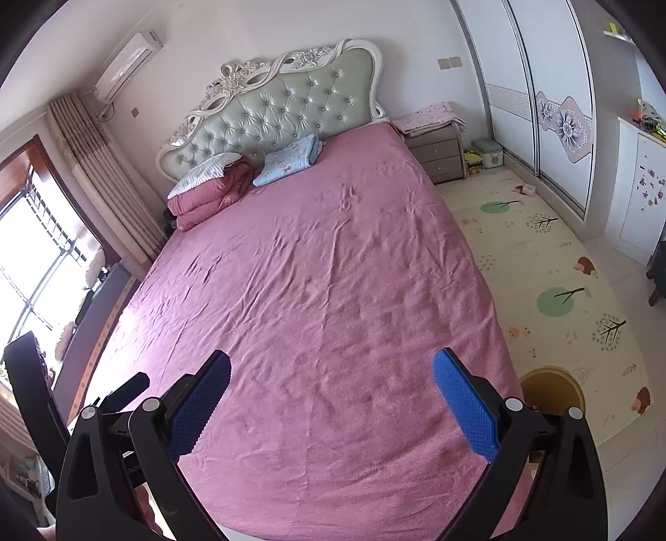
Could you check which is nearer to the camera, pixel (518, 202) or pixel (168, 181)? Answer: pixel (518, 202)
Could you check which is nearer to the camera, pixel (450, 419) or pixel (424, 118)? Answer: pixel (450, 419)
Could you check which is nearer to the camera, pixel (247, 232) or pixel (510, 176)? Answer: pixel (247, 232)
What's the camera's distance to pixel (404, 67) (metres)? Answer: 1.4
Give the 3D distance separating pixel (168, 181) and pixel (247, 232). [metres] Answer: 1.7
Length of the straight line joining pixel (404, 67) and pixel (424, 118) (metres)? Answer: 0.5
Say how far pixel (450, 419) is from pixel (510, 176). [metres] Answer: 1.9
